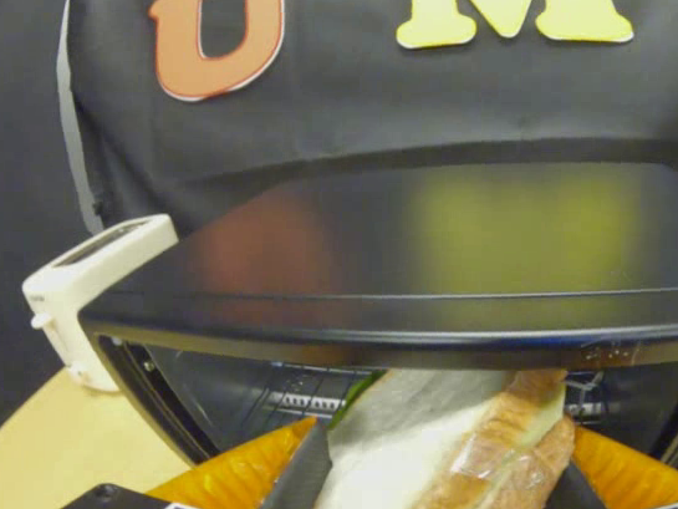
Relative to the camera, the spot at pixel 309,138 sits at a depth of 0.57 metres.
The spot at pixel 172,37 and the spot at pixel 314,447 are 0.76 metres apart.
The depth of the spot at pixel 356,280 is 0.13 metres.
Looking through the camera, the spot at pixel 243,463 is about 0.11 metres away.
